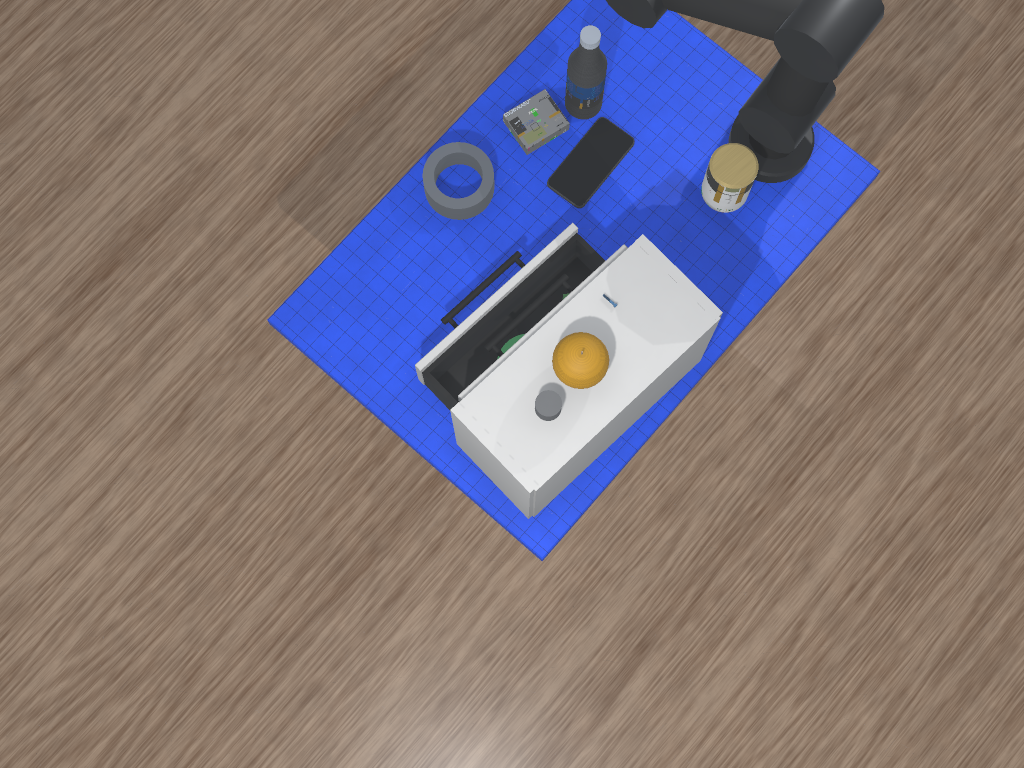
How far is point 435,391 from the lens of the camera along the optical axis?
7.240 feet

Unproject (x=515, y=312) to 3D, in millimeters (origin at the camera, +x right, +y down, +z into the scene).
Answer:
(5, -110, 2268)

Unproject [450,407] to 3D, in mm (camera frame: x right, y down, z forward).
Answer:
(-92, 35, 2204)

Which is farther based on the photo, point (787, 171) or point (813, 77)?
point (787, 171)

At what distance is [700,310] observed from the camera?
2045mm

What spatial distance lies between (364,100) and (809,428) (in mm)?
1197

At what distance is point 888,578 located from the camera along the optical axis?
118.01 inches

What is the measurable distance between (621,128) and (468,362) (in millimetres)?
460

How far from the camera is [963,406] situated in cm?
308.2

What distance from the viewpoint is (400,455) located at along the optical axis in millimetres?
3061

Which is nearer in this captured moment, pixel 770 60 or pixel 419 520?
pixel 419 520

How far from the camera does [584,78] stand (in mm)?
2225

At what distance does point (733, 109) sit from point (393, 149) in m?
1.055

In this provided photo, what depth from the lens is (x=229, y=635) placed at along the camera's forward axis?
9.756 feet

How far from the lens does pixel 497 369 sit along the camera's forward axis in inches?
79.76

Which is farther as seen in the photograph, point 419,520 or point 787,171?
point 419,520

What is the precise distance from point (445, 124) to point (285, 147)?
1.157 feet

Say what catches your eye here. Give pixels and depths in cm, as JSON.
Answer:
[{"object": "bottle", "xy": [586, 76], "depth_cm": 222.1}]
